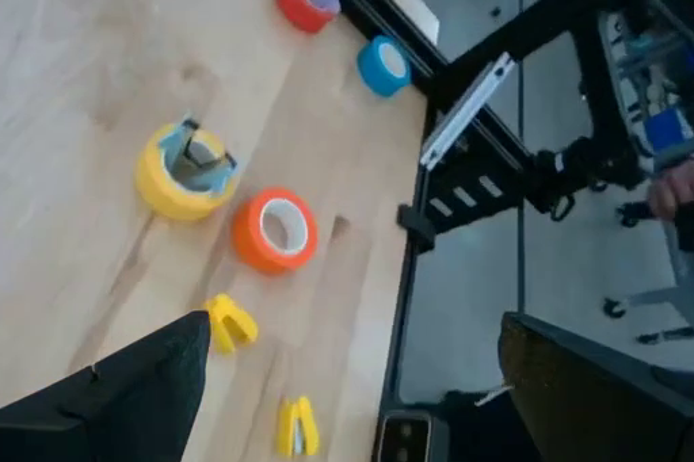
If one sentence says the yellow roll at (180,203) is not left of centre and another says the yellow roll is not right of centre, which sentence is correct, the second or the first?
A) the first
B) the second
B)
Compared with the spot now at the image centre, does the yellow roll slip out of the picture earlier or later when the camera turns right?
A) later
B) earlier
B)
